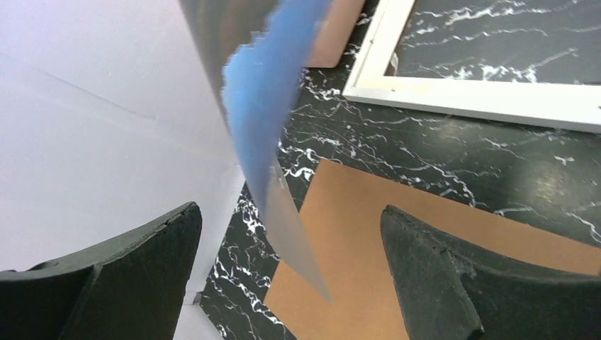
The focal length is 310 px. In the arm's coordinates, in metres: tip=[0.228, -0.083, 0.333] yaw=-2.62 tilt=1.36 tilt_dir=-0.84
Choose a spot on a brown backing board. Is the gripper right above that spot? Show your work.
Brown backing board: at (349, 195)
Going straight down, the gripper lands at: (473, 264)
Gap right in the image ≈ -0.167 m
Gap up in the image ≈ 0.126 m
Image right, in the arm's axes = (cos(yaw), sin(yaw)) = (cos(-2.62), sin(-2.62)) = (-0.867, -0.498)
Image up, in the arm's axes = (-sin(yaw), cos(yaw)) = (0.498, -0.867)
Move = gap right × image right + gap up × image up = -0.167 × (-0.867, -0.498) + 0.126 × (0.498, -0.867) = (0.208, -0.026) m
Goal = tip + move = (0.228, -0.083) + (0.208, -0.026) = (0.436, -0.109) m
Length of the move = √(0.208² + (-0.026)²) = 0.210 m
Lined up (within 0.02 m)? 0.210 ≥ 0.02, so no
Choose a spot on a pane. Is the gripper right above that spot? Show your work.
Pane: at (502, 40)
Going straight down, the gripper lands at: (473, 264)
Gap right in the image ≈ 0.097 m
Gap up in the image ≈ 0.285 m
Image right, in the arm's axes = (cos(yaw), sin(yaw)) = (cos(-2.62), sin(-2.62)) = (-0.867, -0.498)
Image up, in the arm's axes = (-sin(yaw), cos(yaw)) = (0.498, -0.867)
Move = gap right × image right + gap up × image up = 0.097 × (-0.867, -0.498) + 0.285 × (0.498, -0.867) = (0.058, -0.295) m
Goal = tip + move = (0.228, -0.083) + (0.058, -0.295) = (0.286, -0.378) m
Length of the move = √(0.058² + (-0.295)²) = 0.301 m
Lined up (within 0.02 m)? 0.301 ≥ 0.02, so no
